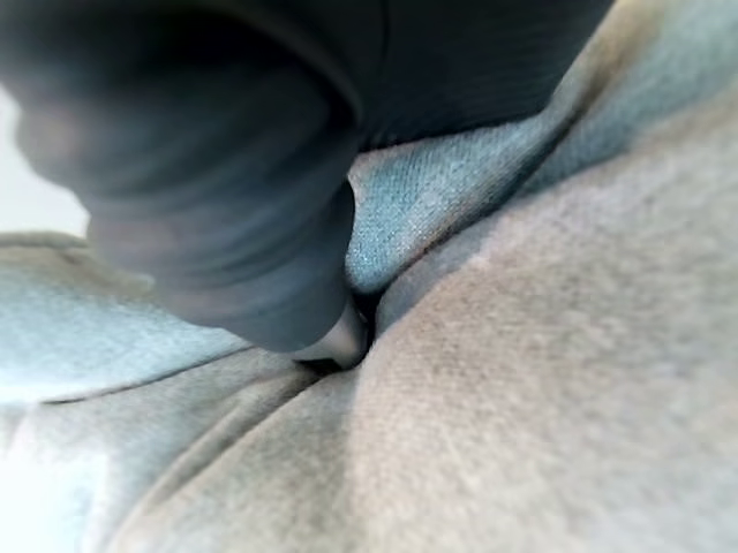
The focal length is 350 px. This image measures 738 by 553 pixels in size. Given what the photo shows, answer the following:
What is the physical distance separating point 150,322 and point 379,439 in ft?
0.175

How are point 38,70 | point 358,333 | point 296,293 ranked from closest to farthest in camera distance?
point 38,70 → point 296,293 → point 358,333

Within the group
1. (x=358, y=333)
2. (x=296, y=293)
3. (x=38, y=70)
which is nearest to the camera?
(x=38, y=70)

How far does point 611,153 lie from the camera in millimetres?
64

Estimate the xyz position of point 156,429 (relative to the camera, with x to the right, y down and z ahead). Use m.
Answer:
(-0.044, 0.030, 0.074)

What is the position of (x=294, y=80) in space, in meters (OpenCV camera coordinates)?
(-0.008, -0.025, 0.041)

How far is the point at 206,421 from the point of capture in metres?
0.076

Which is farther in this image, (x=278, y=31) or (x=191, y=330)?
(x=191, y=330)

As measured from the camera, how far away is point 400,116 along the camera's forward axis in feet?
0.205

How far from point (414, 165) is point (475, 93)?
0.052ft

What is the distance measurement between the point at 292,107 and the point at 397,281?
47 mm

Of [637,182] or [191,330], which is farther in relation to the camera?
[191,330]

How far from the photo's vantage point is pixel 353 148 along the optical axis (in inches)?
2.13

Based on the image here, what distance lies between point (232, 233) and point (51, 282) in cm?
4.9

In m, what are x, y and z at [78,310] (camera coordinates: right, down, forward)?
(-0.056, 0.004, 0.069)

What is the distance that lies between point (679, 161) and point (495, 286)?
0.030 metres

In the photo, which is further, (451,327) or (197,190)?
(451,327)

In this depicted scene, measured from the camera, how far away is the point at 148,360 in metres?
0.078

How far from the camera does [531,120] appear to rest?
6.8 centimetres

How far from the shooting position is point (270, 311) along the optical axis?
0.199ft

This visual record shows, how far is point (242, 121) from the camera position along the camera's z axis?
3.9 cm

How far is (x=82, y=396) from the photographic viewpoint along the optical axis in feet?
0.267

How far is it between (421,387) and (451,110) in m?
0.050
